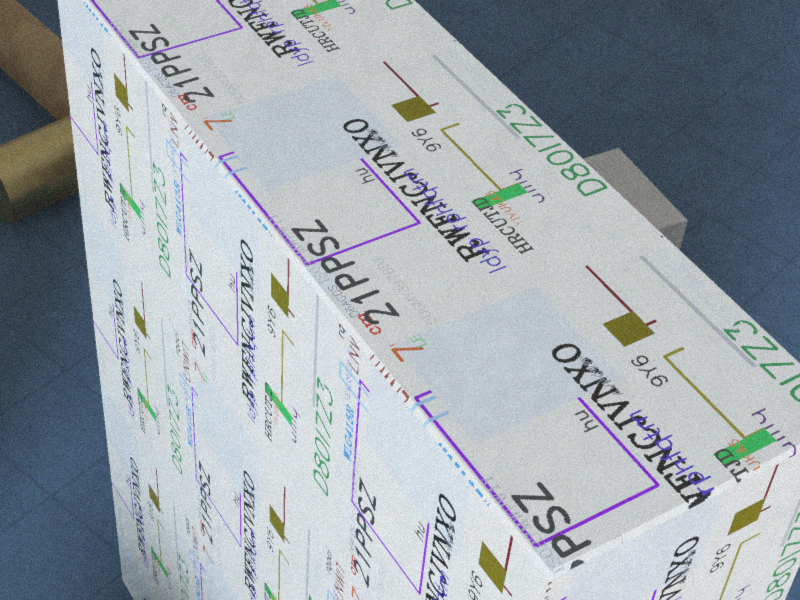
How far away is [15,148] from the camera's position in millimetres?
541

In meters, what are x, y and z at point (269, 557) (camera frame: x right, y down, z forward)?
(-0.027, 0.053, 0.306)

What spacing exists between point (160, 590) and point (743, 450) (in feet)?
0.742

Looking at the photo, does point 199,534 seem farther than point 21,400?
No

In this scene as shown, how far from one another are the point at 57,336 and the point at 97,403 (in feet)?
0.113

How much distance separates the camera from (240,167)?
255 mm

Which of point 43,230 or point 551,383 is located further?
point 43,230

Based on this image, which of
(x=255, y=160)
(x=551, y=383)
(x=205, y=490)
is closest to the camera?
(x=551, y=383)

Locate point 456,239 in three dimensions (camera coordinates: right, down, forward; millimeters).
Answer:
(9, -10, 246)

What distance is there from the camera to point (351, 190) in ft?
0.829

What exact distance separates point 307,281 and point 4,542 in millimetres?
249

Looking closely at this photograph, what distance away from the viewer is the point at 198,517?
34.4 cm

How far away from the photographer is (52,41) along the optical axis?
0.591 m

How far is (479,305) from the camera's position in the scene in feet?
0.771

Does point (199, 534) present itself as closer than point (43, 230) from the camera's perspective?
Yes

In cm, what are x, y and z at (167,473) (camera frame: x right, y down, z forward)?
(-5.5, 4.1, 35.5)

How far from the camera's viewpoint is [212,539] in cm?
34.0

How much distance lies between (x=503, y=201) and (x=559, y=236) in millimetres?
12

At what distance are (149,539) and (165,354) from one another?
91 mm

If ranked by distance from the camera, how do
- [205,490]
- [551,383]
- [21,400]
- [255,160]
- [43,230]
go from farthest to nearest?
[43,230], [21,400], [205,490], [255,160], [551,383]

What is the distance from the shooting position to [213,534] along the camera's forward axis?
338mm

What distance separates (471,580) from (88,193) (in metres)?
0.150

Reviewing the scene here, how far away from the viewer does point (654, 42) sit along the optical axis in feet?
2.171
